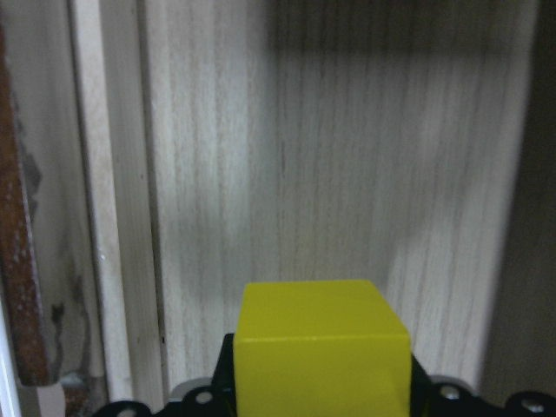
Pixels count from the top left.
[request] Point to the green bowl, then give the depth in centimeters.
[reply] green bowl not found
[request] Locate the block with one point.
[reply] (322,347)
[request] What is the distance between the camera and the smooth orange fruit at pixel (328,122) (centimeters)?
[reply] not in view
